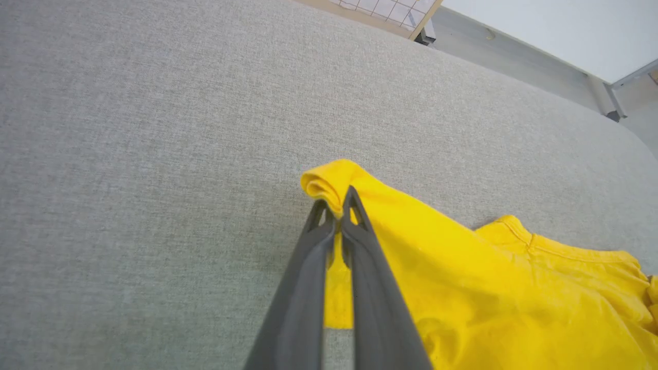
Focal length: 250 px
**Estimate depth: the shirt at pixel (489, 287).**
About 6.3 inches.

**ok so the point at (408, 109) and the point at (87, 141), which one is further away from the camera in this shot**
The point at (408, 109) is further away.

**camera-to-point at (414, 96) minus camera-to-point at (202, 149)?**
The point at (414, 96) is 3.2 inches farther back.

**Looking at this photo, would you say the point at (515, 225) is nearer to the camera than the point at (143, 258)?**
no

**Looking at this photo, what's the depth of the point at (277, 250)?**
5.6 inches.

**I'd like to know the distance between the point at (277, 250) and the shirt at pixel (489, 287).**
I get 5.4 inches.

